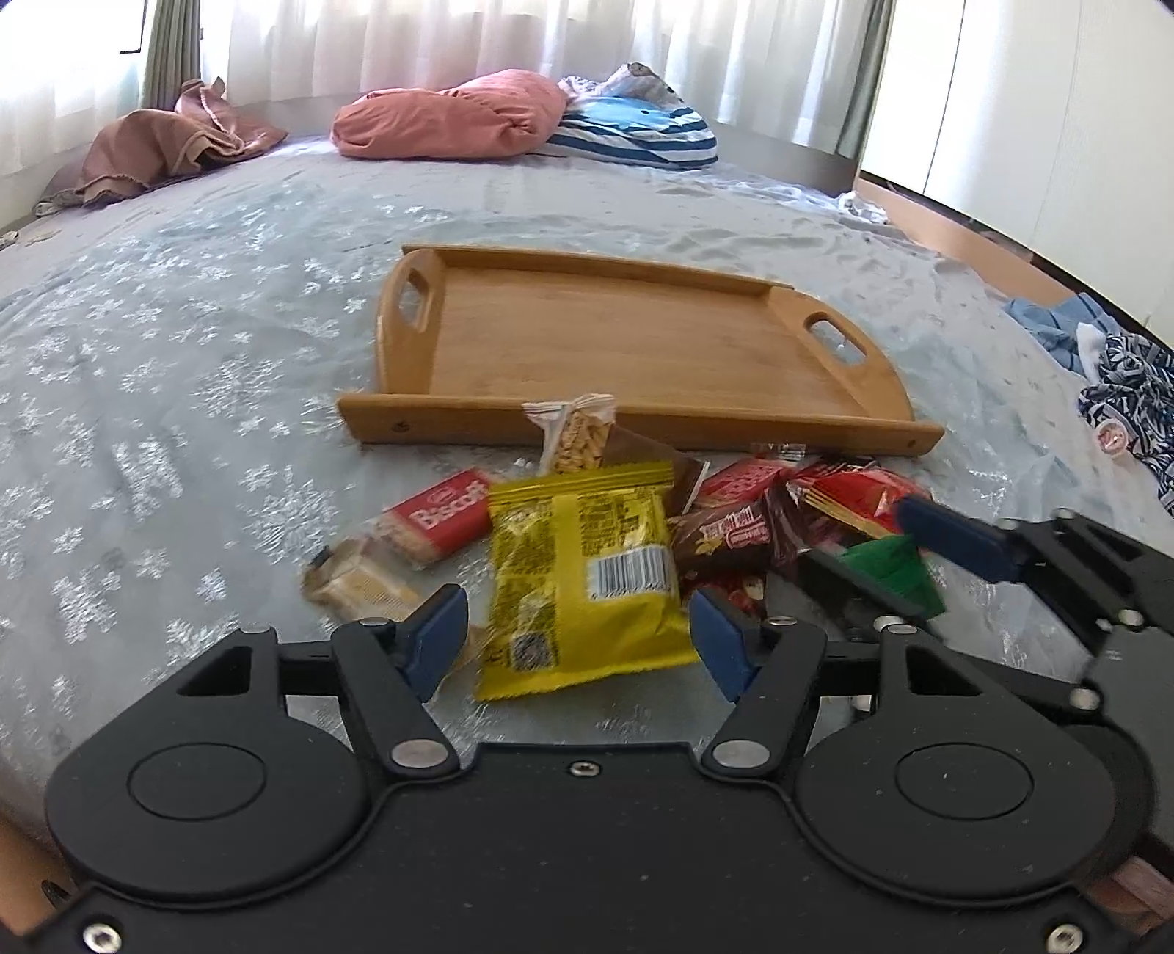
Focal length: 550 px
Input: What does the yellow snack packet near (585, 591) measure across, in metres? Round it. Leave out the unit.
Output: 0.06
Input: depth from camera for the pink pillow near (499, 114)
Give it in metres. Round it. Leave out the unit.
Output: 0.98
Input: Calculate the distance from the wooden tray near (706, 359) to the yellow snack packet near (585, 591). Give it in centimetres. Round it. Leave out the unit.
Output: 25
